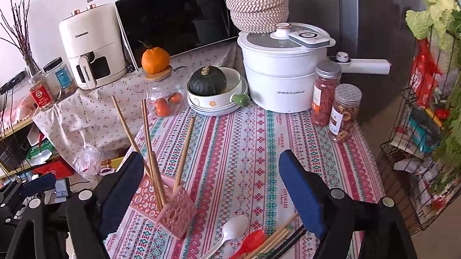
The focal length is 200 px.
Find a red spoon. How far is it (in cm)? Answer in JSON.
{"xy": [251, 241], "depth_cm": 25.0}
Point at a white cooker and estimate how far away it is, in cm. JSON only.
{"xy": [280, 67], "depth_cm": 39.7}
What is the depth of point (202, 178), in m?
0.383
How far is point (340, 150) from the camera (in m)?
0.350
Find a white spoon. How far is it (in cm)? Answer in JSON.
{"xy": [235, 227], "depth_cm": 27.1}
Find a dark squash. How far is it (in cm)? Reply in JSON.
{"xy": [209, 80], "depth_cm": 50.7}
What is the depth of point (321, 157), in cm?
35.2
